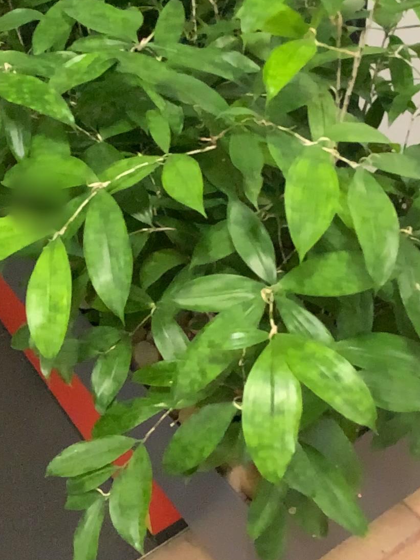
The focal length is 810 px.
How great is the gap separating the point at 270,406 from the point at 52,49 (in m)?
0.49

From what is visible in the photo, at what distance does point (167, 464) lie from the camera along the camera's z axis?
2.69 ft

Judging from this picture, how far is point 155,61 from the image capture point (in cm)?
79

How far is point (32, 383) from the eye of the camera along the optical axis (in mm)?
1770

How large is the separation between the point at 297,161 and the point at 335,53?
0.16 m

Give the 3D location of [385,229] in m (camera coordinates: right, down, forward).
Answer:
(0.14, -0.04, 0.64)

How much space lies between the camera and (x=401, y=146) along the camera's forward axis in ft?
2.72

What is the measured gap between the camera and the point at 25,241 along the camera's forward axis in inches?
31.1

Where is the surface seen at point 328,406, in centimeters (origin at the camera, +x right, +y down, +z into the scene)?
(9, 10, 61)

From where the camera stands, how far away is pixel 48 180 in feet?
2.55

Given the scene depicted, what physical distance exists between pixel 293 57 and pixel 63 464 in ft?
1.38

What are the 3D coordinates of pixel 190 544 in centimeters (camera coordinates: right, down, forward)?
(-4, 47, 147)

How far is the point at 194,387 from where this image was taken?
687 mm

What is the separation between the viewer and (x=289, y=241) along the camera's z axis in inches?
32.5

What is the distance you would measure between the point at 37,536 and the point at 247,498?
0.75 metres

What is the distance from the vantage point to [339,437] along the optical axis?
0.83m
